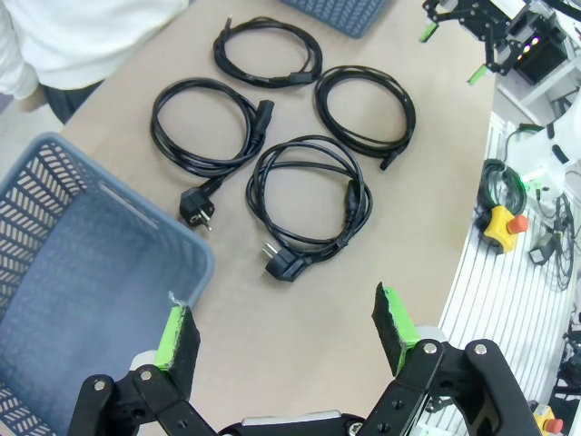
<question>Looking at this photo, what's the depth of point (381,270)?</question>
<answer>That's 42.0 cm.</answer>
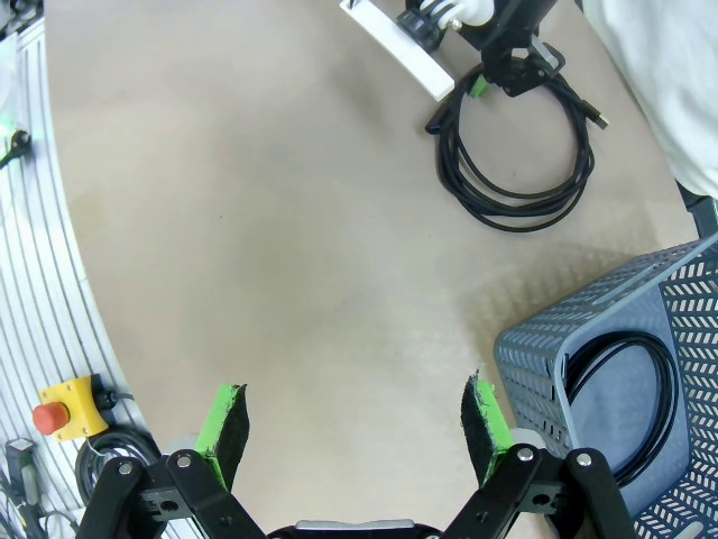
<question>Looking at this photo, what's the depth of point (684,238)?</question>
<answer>That's 34.7 cm.</answer>
